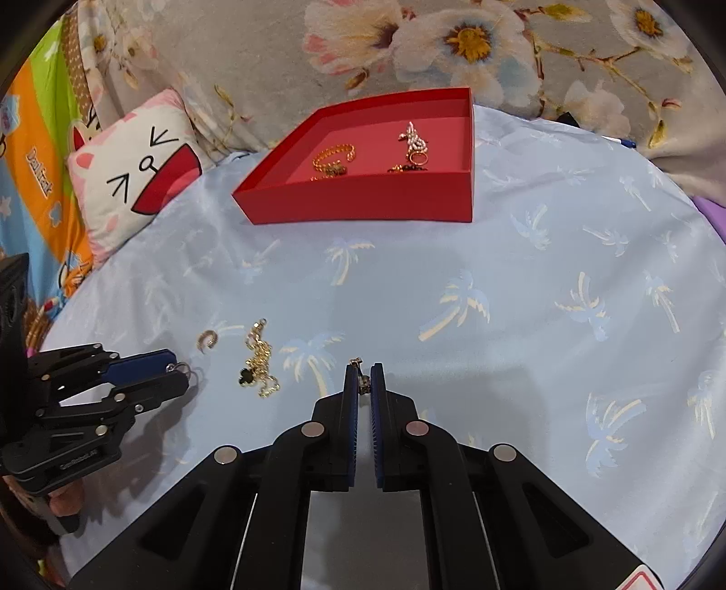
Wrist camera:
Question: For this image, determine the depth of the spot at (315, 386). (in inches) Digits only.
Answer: 5.9

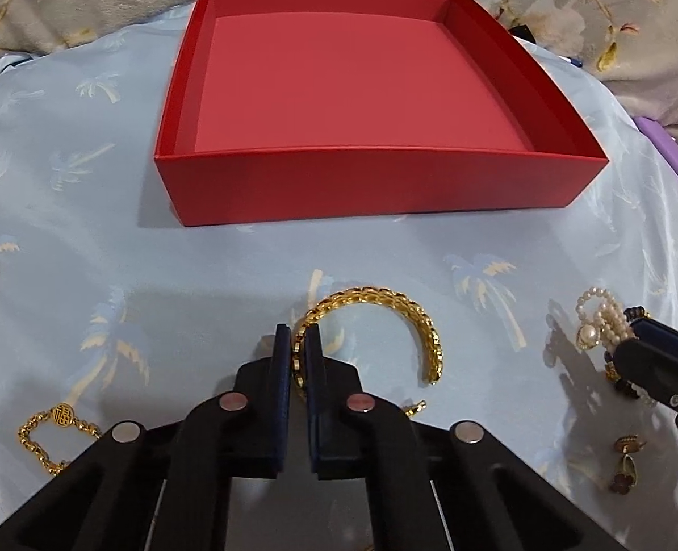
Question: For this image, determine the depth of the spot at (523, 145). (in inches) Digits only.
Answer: 8.6

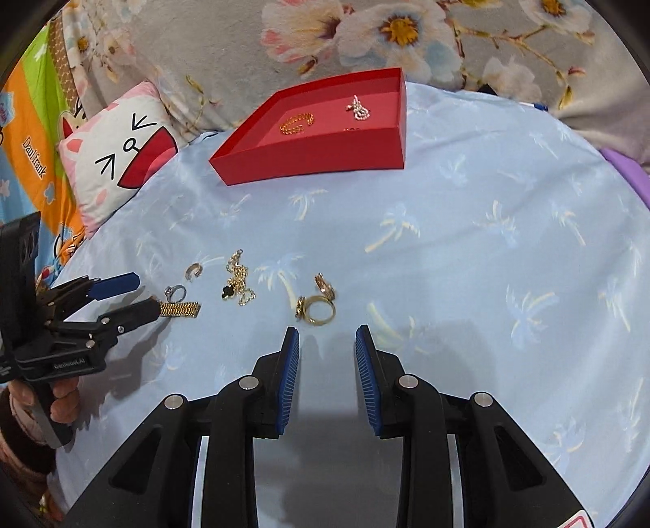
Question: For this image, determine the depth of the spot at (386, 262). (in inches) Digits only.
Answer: 6.6

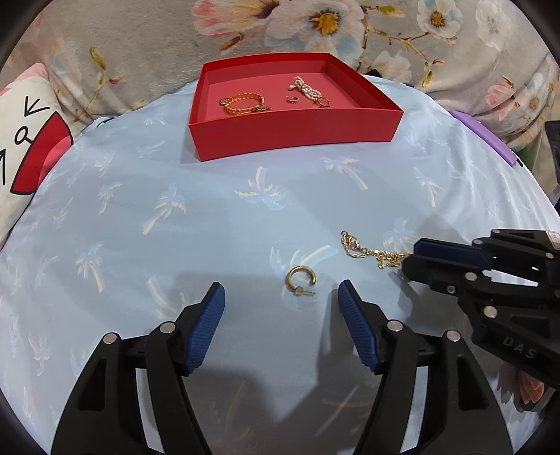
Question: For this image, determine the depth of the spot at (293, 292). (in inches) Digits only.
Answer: 4.9

